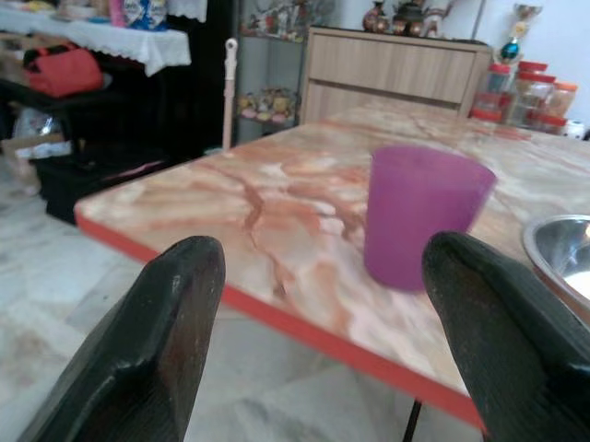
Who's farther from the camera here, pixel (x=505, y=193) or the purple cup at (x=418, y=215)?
pixel (x=505, y=193)
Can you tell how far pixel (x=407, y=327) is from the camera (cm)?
21.7 cm
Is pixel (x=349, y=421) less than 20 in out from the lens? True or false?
false
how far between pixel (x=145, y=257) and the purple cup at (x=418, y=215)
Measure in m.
0.181 m
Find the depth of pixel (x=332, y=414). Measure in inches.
38.0 in
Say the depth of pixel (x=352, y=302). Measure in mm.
231 mm
